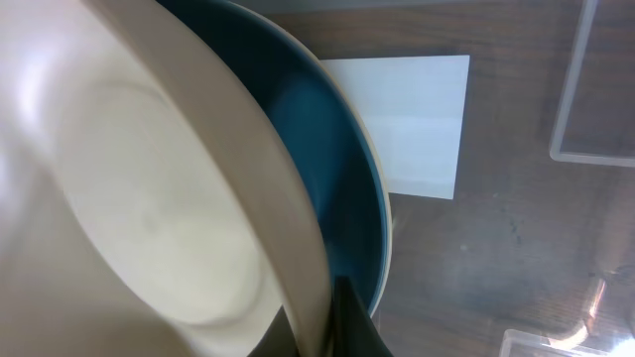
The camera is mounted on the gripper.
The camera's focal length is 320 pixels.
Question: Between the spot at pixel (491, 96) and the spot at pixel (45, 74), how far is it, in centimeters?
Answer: 19.3 centimeters

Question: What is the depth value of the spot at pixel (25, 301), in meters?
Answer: Somewhere near 0.154 meters.

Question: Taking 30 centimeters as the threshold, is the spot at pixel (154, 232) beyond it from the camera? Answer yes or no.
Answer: No.

